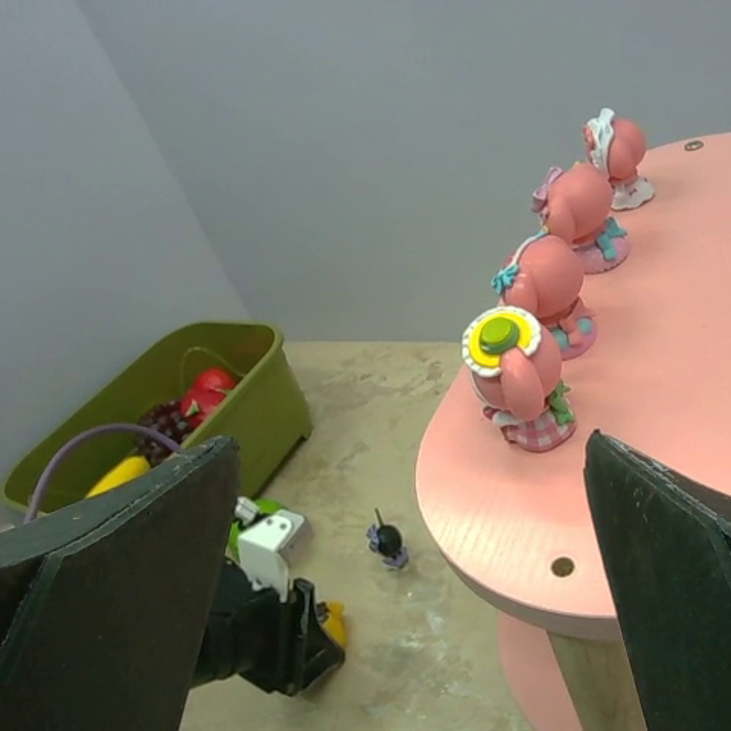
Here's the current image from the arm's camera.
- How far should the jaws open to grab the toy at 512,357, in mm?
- Approximately 34 millimetres.
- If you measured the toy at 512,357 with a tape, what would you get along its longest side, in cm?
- 6.4 centimetres or so.
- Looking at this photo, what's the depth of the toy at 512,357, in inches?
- It's about 9.0 inches away.
